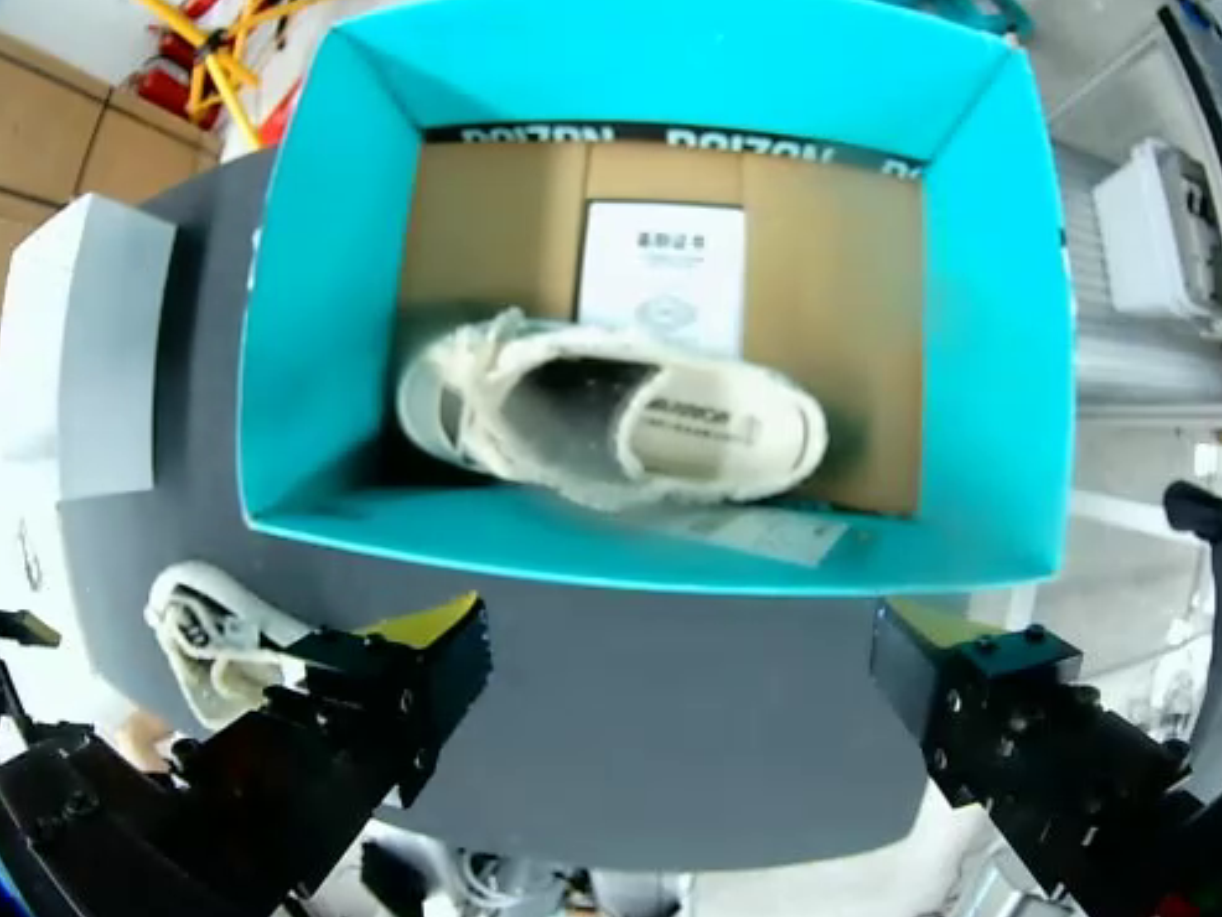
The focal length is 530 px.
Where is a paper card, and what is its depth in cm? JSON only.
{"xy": [663, 271], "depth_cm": 34.5}
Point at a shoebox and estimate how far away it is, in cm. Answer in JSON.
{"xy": [288, 209], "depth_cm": 20.3}
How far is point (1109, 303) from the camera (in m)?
0.532
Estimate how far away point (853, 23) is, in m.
0.207
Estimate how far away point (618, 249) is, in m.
0.345
